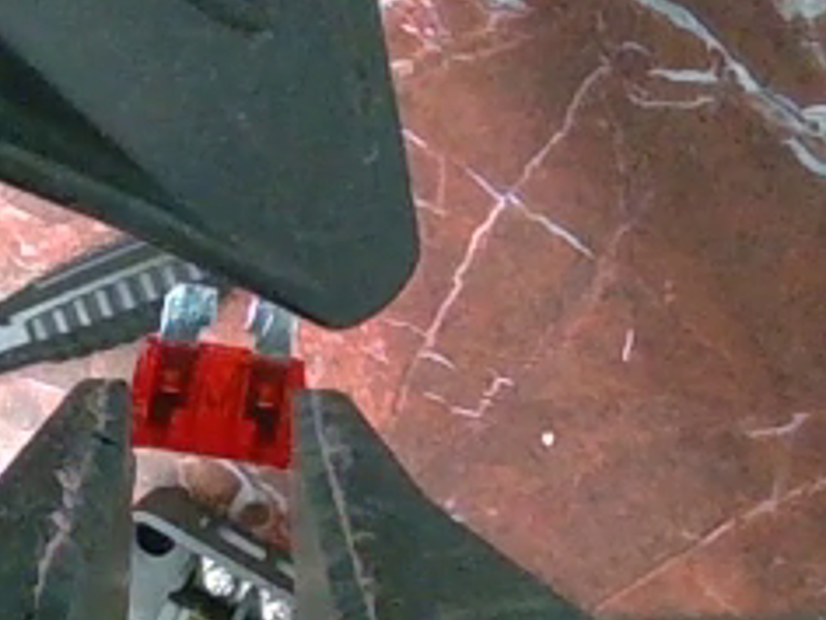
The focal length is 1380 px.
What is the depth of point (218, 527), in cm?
26.2
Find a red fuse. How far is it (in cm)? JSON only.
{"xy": [204, 401], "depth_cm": 14.6}
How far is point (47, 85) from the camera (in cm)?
12.5
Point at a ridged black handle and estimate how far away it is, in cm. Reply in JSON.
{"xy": [96, 302], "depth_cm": 25.9}
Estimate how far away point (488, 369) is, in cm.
26.7
